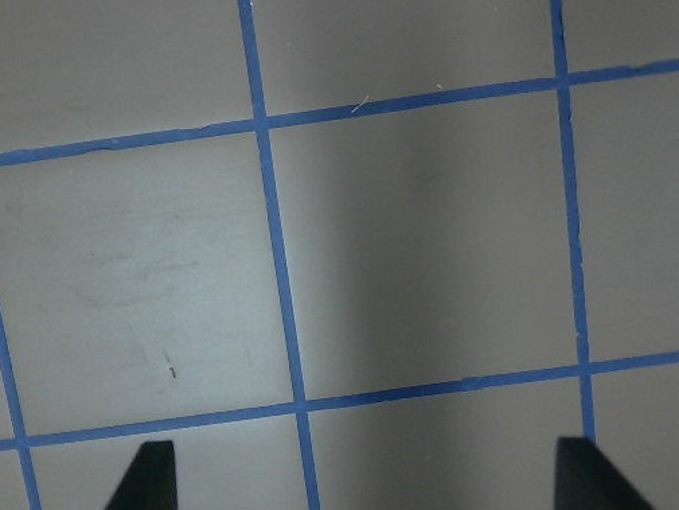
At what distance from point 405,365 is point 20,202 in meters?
0.344

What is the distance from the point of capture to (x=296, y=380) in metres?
0.529

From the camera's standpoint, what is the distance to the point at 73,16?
1.544 ft

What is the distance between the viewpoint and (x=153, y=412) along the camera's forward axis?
0.529 meters

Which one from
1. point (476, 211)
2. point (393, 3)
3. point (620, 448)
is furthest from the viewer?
point (620, 448)

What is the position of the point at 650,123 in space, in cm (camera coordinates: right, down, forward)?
(24.8, -10.5, 50.1)

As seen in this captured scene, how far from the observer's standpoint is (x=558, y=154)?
0.503m

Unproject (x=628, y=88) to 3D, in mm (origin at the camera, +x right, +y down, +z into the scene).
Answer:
(229, -132, 496)

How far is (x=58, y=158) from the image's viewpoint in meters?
0.489

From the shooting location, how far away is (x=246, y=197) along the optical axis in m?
0.500

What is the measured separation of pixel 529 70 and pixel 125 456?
463 mm

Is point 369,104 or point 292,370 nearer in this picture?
point 369,104

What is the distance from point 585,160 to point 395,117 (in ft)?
0.514

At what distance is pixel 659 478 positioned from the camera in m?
0.556

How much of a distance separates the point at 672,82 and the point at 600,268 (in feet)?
0.517

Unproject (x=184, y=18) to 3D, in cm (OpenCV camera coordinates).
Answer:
(-12.1, -18.5, 47.4)

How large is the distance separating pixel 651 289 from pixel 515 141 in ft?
0.554

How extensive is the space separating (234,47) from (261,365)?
0.260 metres

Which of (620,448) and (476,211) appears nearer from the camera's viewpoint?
(476,211)

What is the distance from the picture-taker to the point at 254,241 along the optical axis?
0.507 metres

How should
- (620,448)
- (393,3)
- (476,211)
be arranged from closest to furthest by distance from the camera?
(393,3) < (476,211) < (620,448)

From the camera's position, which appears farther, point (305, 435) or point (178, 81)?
point (305, 435)

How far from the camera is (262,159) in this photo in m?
0.495
